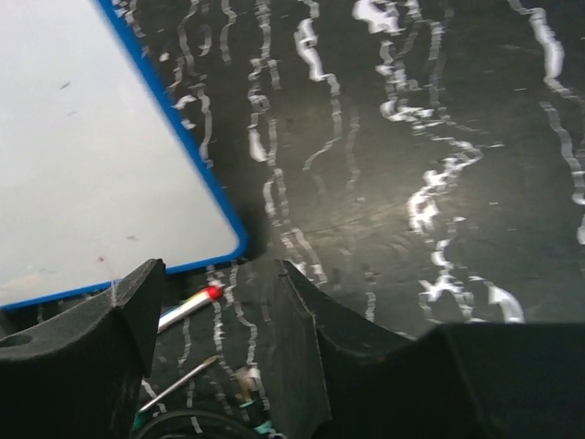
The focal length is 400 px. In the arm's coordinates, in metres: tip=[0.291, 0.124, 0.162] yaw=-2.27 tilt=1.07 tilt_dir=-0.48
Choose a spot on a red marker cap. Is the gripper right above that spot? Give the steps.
Red marker cap: pixel (212, 290)
Where the gripper would land: (298, 276)
Gap right in the image ≈ -0.063 m
Gap up in the image ≈ -0.009 m
Image right, in the arm's axes = (cos(yaw), sin(yaw)) = (cos(-2.27), sin(-2.27)) = (-0.644, -0.765)
Image up, in the arm's axes = (-sin(yaw), cos(yaw)) = (0.765, -0.644)
Move = gap right × image right + gap up × image up = -0.063 × (-0.644, -0.765) + (-0.009) × (0.765, -0.644) = (0.034, 0.054) m
Target = tip + move = (0.291, 0.124) + (0.034, 0.054) = (0.325, 0.178) m
Length of the move = √(0.034² + 0.054²) = 0.064 m
Lined up (within 0.02 m)? 0.064 ≥ 0.02, so no
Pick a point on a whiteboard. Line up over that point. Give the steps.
Whiteboard: pixel (30, 180)
Where the gripper would land: (298, 276)
Gap right in the image ≈ -0.133 m
Gap up in the image ≈ 0.055 m
Image right, in the arm's axes = (cos(yaw), sin(yaw)) = (cos(-2.27), sin(-2.27)) = (-0.644, -0.765)
Image up, in the arm's axes = (-sin(yaw), cos(yaw)) = (0.765, -0.644)
Move = gap right × image right + gap up × image up = -0.133 × (-0.644, -0.765) + 0.055 × (0.765, -0.644) = (0.128, 0.066) m
Target = tip + move = (0.291, 0.124) + (0.128, 0.066) = (0.419, 0.190) m
Length of the move = √(0.128² + 0.066²) = 0.144 m
Already lined up (within 0.02 m)? 0.144 ≥ 0.02, so no
